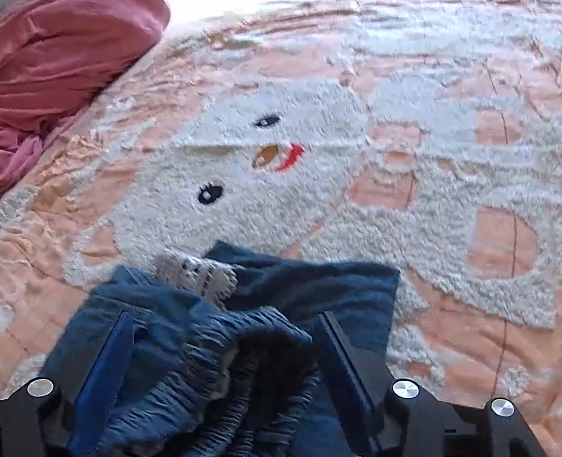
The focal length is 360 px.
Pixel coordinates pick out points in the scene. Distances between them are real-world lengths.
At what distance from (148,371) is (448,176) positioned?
23.4 centimetres

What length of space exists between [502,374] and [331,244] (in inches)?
5.41

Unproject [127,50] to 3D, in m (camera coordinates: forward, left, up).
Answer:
(0.789, 0.386, 0.470)

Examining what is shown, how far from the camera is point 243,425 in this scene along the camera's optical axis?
131 mm

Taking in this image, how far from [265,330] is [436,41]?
0.442 m

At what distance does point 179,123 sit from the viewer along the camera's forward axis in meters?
0.451

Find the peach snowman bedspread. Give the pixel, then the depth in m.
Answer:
[487,171], 0.234 m

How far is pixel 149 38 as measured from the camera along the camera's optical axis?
0.835 meters

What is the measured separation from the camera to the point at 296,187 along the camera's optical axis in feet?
0.928

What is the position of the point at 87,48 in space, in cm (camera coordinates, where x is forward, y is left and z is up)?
(69.5, 45.3, 44.7)

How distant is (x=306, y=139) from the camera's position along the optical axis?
1.066 ft

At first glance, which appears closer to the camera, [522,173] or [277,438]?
[277,438]

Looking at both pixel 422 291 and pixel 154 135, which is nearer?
pixel 422 291

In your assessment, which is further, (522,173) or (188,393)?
(522,173)

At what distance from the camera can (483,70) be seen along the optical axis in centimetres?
32.0

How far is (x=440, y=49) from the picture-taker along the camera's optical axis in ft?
1.236

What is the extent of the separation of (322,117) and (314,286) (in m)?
0.212

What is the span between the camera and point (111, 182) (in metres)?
0.398
